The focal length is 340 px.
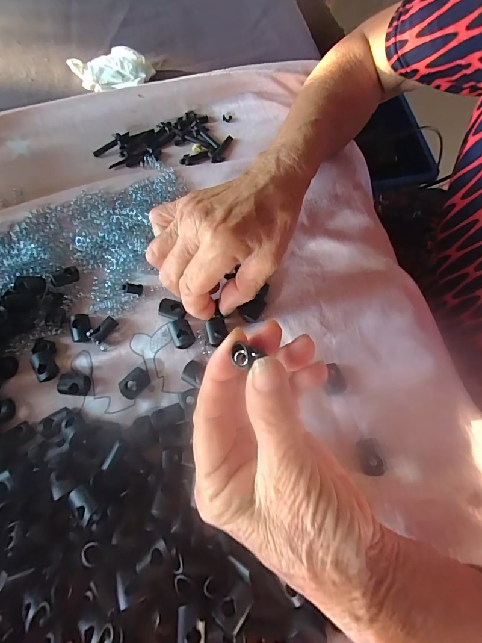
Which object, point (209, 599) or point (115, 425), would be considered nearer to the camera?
point (209, 599)

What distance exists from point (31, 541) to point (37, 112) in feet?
1.116

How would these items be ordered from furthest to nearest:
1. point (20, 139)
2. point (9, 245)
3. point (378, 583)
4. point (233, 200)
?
1. point (20, 139)
2. point (9, 245)
3. point (233, 200)
4. point (378, 583)

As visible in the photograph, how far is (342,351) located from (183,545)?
152 mm

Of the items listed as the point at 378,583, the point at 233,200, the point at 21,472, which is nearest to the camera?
the point at 378,583

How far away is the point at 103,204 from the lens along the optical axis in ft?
0.935

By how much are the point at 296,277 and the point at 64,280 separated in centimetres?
18.5

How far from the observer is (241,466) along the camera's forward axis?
18.3cm

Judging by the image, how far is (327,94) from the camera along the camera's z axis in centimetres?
24.0

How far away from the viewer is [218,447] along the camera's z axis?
18.0cm

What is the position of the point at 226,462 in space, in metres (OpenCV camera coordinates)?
(-0.007, 0.063, 0.181)

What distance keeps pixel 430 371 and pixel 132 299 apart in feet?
0.745

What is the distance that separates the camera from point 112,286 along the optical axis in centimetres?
27.1

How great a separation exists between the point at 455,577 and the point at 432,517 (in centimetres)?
4.3

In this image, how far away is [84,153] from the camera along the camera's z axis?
11.92 inches

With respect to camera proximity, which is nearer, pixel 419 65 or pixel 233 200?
pixel 233 200

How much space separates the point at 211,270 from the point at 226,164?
143 mm

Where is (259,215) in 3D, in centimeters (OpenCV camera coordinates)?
(1.1, -6.9, 20.5)

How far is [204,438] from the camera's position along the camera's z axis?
7.06 inches

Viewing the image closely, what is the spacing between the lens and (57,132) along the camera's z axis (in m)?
0.299

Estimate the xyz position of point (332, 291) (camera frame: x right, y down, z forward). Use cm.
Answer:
(7.1, -2.8, 26.7)

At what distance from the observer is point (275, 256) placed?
0.224 m

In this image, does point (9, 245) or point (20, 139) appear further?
point (20, 139)
